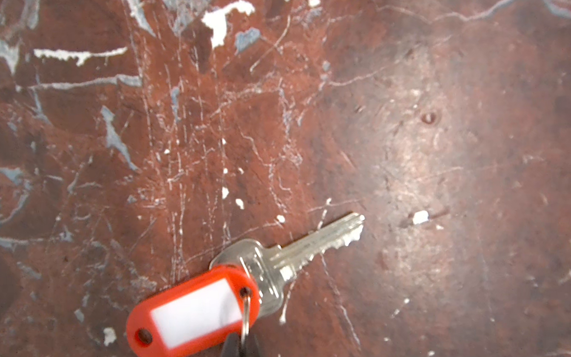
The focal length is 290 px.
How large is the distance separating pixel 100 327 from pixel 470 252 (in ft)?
0.424

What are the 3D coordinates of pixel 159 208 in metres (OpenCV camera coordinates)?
(-0.043, 0.010, 0.093)

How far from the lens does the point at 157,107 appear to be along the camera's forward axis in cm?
9.1

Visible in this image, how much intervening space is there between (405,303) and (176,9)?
118 millimetres

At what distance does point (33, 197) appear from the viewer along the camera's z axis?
88 millimetres

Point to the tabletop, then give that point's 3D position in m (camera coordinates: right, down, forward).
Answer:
[455,162], at (0.053, -0.005, 0.101)

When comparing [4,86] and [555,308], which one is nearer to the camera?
[4,86]

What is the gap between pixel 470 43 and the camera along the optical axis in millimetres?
99

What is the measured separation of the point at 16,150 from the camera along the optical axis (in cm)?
8.7

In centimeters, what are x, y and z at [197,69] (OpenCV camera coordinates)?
(-2.9, -3.4, 9.2)

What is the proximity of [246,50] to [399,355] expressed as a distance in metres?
0.109

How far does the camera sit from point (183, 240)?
0.094 metres

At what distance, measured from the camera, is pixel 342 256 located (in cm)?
9.9

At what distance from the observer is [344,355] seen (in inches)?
3.99

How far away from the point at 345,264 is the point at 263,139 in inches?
1.88

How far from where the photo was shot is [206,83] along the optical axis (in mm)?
92
